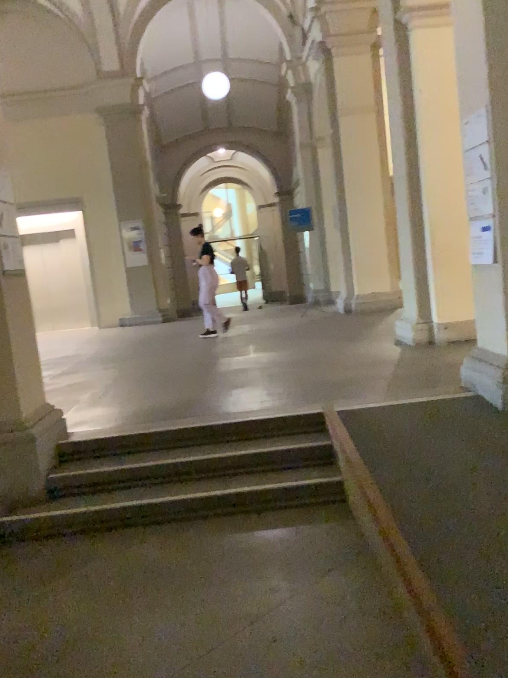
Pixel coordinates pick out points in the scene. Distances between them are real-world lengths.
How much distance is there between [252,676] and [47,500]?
2.27 meters

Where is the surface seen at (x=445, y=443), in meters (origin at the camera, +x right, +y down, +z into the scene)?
(1.06, 0.58, 3.91)

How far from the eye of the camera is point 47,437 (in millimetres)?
4633

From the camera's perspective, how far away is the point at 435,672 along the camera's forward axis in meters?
2.32

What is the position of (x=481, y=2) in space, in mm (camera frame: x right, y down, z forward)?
(1338, -1975, 4148)

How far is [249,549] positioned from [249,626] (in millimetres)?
735

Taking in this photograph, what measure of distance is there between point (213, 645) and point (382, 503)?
978 mm

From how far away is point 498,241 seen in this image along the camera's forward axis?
14.3ft

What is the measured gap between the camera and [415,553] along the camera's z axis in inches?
111

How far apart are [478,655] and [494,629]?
0.15 metres

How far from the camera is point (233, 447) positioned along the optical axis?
15.3 feet

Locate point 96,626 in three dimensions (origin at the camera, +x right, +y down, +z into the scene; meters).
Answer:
(-0.66, 1.21, 2.97)

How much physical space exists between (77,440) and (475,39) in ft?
11.9

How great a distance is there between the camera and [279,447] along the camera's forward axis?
4.53 meters

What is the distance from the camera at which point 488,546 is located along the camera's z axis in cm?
281

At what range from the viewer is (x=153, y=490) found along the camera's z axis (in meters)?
4.36

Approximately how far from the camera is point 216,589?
320 cm
